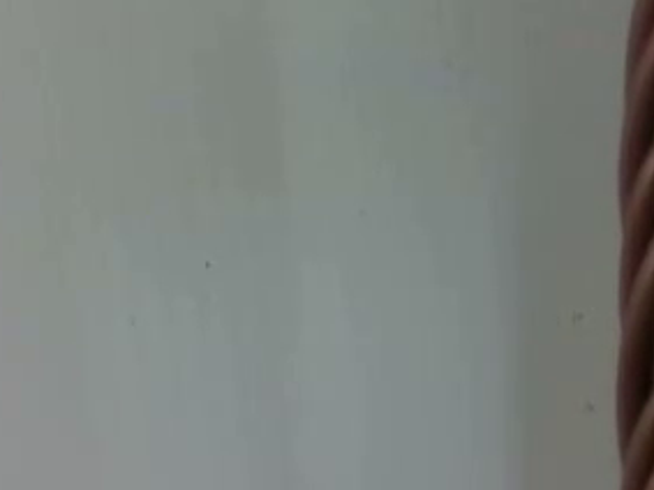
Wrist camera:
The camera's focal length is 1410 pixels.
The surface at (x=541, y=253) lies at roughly 27.7 cm from the camera.
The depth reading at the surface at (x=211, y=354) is 24.9 cm.
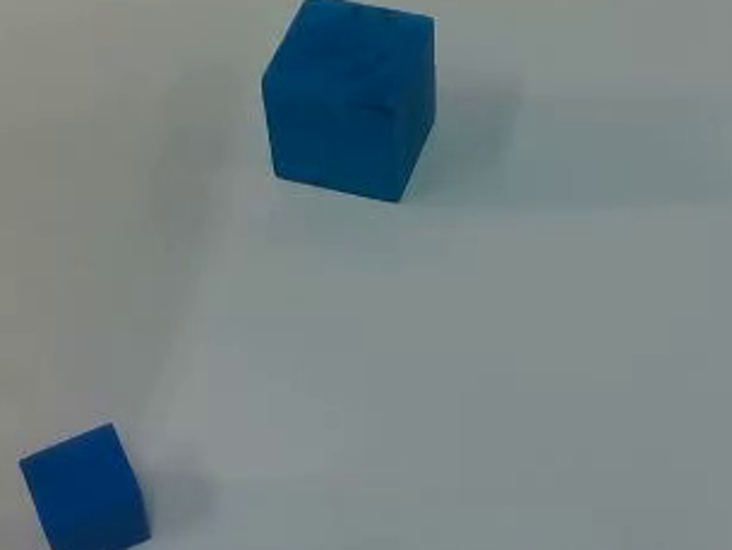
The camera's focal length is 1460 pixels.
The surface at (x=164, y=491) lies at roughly 45.5 cm from the camera.
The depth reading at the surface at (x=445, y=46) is 58.6 cm.
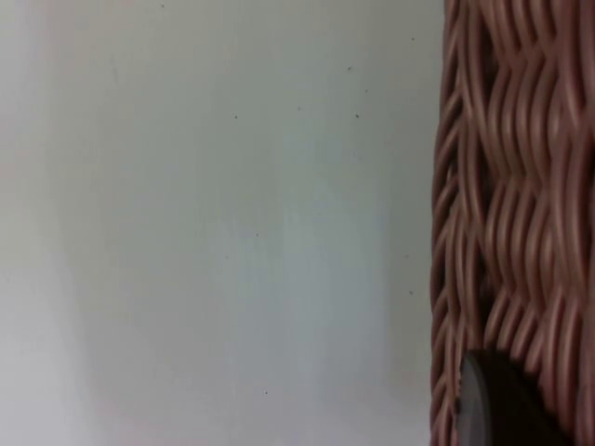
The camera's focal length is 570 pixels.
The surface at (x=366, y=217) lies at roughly 26.8 cm from the camera.
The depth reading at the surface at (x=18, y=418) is 21.6 cm.
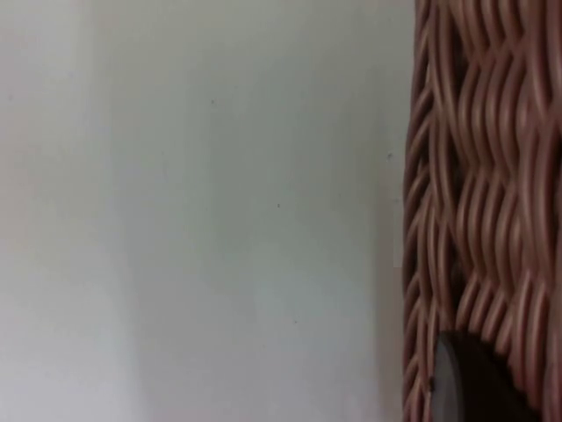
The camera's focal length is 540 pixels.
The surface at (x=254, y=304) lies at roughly 22.2 cm from the camera.
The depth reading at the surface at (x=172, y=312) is 21.0 cm.
